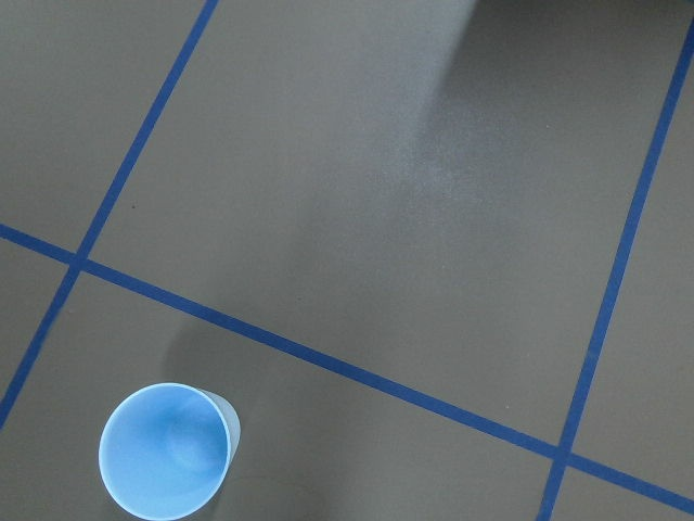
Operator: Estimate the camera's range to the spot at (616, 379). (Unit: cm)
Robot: 38.5
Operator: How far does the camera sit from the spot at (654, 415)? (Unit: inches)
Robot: 15.0
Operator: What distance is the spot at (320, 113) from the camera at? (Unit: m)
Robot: 0.417
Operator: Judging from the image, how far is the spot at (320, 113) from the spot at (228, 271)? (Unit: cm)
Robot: 15.1
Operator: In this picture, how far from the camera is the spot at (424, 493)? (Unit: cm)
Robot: 37.0
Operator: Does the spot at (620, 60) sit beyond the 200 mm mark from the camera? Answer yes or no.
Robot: Yes.
